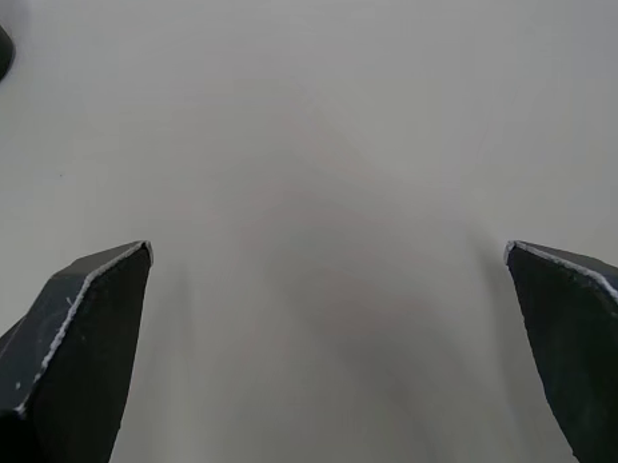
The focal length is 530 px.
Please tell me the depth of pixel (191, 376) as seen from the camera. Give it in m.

0.11 m

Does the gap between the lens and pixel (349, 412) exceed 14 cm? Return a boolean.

false

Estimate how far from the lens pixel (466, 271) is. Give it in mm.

118 mm

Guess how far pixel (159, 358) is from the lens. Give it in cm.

12 cm

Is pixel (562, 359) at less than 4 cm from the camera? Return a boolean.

false

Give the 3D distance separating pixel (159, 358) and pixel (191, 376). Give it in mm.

9 mm

